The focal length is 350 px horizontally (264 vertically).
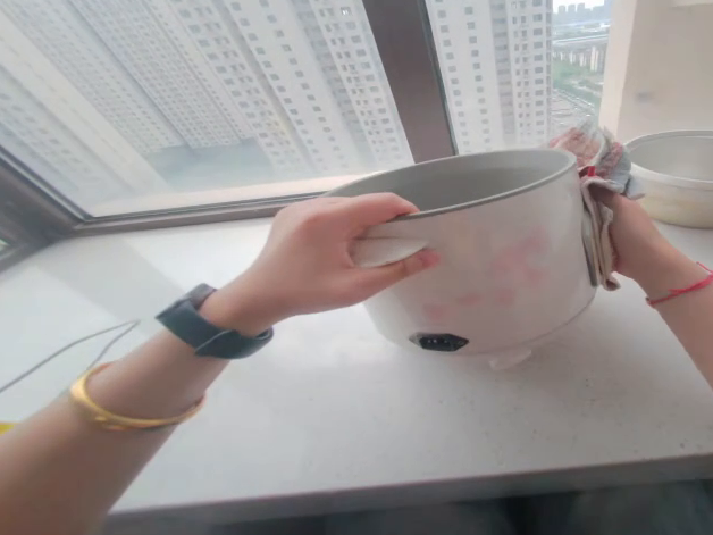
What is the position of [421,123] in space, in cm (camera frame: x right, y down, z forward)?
(8.9, -28.5, 49.0)

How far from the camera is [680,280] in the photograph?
216mm

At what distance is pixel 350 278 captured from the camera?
0.685 feet

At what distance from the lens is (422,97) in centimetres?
45.8

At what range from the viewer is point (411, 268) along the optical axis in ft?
0.708

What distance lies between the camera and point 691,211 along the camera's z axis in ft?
1.097

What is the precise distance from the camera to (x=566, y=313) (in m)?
0.255

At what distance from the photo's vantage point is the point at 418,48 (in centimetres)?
41.0

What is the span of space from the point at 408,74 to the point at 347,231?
0.403 m

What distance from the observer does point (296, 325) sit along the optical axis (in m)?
0.493

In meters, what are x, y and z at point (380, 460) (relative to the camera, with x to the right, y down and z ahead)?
(0.027, 0.198, 0.335)

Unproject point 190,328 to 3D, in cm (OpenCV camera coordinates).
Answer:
(-7.9, 3.7, 22.9)

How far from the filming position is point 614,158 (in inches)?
9.64
